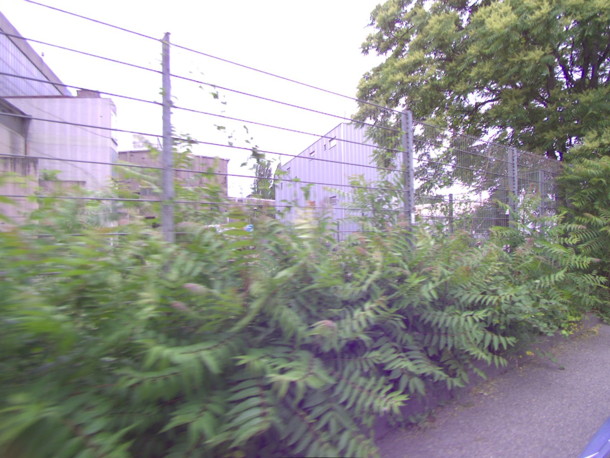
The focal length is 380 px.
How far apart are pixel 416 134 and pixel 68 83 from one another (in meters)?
3.12

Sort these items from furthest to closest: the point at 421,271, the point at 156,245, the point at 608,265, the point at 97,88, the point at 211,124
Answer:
the point at 608,265 → the point at 421,271 → the point at 211,124 → the point at 97,88 → the point at 156,245

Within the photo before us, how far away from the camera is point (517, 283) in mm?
5389

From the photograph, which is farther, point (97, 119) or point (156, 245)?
point (97, 119)

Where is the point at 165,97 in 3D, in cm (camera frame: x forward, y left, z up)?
(246, 90, 81)

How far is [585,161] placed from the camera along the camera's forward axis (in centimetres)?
655

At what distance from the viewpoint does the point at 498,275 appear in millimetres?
4810

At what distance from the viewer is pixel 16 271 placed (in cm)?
305

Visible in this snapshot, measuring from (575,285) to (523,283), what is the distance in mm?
772

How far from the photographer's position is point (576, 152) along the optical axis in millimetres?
7202

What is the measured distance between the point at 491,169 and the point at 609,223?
2447 millimetres

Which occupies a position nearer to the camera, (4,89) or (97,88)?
(4,89)

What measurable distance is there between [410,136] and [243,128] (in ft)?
6.42

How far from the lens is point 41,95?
2059 millimetres

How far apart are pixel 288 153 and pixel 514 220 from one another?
11.4ft

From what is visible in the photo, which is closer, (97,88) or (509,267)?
(97,88)

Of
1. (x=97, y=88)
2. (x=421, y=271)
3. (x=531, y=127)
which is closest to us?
(x=97, y=88)

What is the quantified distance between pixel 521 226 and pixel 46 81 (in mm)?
5459

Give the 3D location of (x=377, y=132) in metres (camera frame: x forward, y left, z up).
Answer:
(3.64, -0.71, 0.90)

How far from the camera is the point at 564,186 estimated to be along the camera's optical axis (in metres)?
6.67

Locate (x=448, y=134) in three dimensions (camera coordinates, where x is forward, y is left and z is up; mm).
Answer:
(4412, -1698, 1075)

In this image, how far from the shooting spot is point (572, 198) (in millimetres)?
6578

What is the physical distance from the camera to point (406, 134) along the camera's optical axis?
4.02 metres
